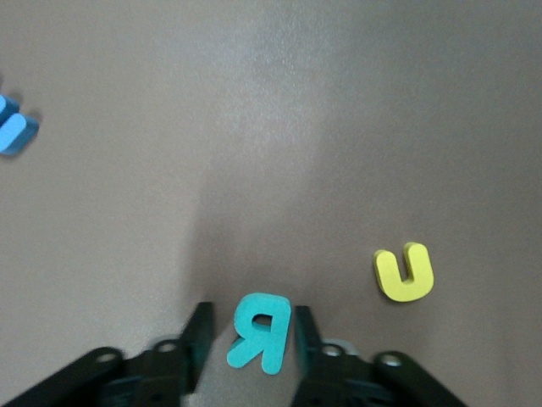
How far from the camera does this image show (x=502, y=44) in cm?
15.0

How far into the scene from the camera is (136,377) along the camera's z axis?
10.1 centimetres

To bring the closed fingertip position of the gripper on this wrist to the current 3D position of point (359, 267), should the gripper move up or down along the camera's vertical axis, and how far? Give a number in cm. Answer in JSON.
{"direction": "up", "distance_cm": 3.4}

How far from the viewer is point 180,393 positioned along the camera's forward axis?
0.087 metres

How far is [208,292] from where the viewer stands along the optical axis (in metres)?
0.157

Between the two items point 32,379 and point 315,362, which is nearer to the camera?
point 315,362

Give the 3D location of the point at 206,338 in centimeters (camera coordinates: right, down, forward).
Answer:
(-3.2, 6.2, 15.5)

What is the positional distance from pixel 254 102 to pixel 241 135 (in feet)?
0.055

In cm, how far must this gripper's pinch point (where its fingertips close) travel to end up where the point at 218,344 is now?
1.8

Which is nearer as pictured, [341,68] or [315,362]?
[315,362]

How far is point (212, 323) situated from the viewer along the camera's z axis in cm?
15.7

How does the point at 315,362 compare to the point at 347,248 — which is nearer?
the point at 315,362

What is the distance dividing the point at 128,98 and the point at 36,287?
103mm

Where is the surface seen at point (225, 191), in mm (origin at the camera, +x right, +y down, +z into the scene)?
(-23, -8, 156)

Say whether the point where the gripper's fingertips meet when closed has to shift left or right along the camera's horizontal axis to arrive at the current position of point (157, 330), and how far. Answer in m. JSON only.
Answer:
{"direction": "left", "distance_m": 0.046}

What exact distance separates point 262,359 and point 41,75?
17.2 centimetres

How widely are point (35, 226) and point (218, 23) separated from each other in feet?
0.437

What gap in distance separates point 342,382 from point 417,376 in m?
0.027

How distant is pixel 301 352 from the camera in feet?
0.491

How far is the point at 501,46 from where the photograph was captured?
150mm

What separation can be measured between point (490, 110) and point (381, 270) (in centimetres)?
9.0

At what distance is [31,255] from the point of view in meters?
0.160

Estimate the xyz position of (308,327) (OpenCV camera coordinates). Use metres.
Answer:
(0.014, 0.050, 0.135)

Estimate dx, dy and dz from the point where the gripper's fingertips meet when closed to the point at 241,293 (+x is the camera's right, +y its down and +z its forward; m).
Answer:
(-0.005, -0.021, -0.008)

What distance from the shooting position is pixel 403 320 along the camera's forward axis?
153 millimetres
